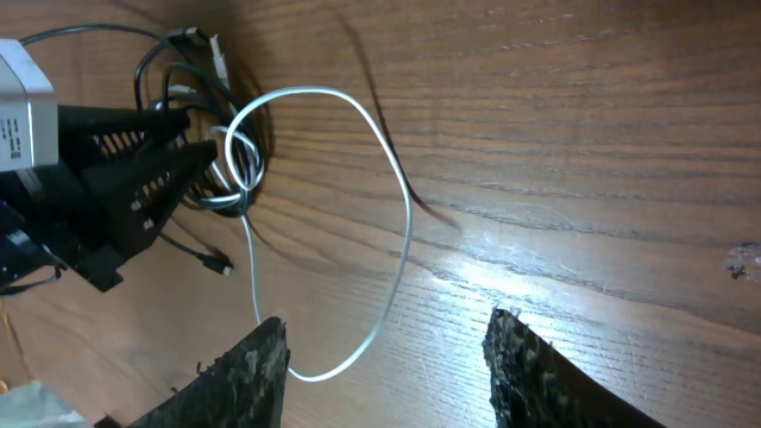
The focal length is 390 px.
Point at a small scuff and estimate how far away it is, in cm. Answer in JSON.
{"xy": [743, 256], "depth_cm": 15.1}
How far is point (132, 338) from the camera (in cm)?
49.1
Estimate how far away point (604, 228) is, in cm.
17.4
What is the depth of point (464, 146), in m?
0.20
